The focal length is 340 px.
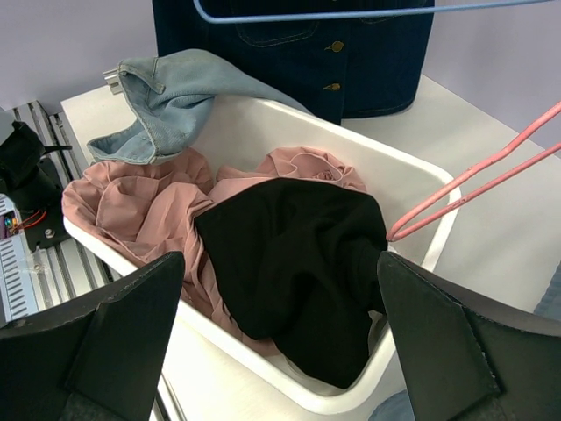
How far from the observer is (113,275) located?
0.501m

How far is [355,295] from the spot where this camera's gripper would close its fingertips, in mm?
154

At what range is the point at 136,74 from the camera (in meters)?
0.402

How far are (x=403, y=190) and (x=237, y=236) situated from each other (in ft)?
0.663

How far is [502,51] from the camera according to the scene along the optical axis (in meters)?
0.598

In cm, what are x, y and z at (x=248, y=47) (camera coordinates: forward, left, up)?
(49.0, 5.1, 23.9)

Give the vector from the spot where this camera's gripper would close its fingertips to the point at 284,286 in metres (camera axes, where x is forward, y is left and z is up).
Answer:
(0.151, -0.002, -0.044)

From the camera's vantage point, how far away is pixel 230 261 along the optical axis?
0.373 metres

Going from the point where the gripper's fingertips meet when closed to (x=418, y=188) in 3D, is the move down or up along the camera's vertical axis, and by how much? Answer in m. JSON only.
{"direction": "up", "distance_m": 0.049}

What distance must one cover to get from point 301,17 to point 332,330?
41.0 centimetres

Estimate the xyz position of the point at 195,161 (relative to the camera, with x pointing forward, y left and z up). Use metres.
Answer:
(0.474, 0.122, 0.072)

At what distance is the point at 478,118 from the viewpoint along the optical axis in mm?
668

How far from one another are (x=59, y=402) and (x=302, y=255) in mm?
229

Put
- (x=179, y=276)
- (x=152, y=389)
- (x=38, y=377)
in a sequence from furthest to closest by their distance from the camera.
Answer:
(x=179, y=276) → (x=152, y=389) → (x=38, y=377)

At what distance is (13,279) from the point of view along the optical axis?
1.617 feet

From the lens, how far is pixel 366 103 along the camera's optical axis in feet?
2.127

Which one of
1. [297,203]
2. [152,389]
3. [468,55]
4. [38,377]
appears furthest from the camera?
[468,55]

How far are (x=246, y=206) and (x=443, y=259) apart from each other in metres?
0.301

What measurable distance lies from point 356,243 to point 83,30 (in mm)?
732

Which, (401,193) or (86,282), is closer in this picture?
(401,193)

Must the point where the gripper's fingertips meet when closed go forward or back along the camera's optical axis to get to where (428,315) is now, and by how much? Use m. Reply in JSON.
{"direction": "back", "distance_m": 0.051}

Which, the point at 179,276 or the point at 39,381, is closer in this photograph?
the point at 39,381

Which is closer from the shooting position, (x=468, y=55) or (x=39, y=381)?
(x=39, y=381)

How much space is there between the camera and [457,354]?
8.2 centimetres

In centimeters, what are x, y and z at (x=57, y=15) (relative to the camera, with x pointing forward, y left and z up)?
(65.5, 43.7, 38.3)

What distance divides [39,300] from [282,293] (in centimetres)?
38.3

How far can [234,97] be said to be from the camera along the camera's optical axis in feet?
1.510
